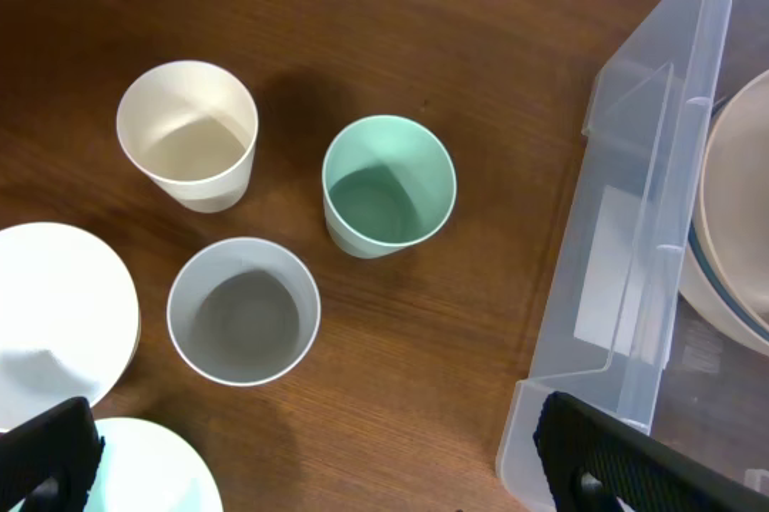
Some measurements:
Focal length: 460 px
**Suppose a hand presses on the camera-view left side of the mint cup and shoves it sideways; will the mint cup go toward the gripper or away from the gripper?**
away from the gripper

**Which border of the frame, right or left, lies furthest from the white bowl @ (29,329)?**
right

